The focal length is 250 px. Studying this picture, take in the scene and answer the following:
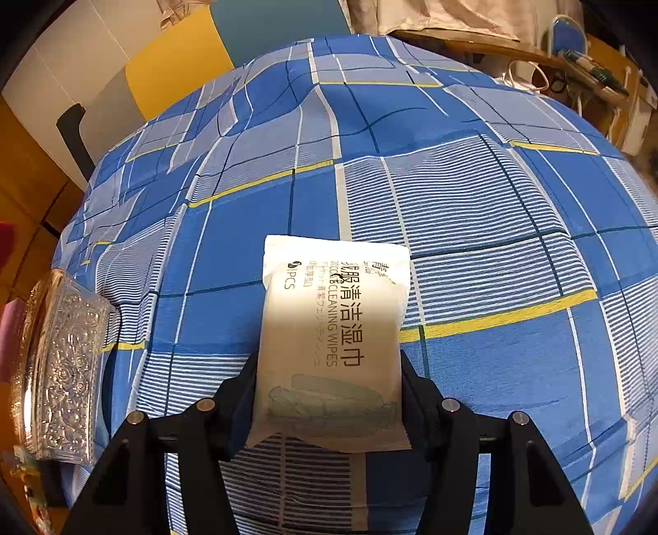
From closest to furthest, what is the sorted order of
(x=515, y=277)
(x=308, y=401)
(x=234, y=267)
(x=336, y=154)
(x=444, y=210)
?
(x=308, y=401) → (x=515, y=277) → (x=444, y=210) → (x=234, y=267) → (x=336, y=154)

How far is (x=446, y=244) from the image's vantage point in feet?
0.47

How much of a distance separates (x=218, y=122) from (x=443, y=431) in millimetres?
527

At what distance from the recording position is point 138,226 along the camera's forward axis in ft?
0.88

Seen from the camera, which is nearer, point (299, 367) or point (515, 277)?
point (299, 367)

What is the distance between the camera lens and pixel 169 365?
15.7 centimetres

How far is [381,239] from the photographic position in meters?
0.16

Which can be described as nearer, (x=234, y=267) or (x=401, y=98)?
(x=234, y=267)

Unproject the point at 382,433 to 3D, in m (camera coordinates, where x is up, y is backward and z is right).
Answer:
(-0.059, -0.088, 0.022)

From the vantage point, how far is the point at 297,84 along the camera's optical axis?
268 mm

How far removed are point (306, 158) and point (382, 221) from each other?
0.366 ft

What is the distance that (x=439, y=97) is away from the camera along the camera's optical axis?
217 millimetres

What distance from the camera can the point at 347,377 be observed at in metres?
0.09

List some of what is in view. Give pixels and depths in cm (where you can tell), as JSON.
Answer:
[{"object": "sheet", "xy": [494, 206], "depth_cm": 14.0}, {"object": "clear box", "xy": [62, 371]}]

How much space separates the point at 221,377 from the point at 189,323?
2.15 inches

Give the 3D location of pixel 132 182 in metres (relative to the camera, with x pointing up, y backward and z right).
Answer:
(0.236, -0.404, -0.437)

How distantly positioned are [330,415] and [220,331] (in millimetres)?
104

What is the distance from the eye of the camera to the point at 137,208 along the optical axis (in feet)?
0.97
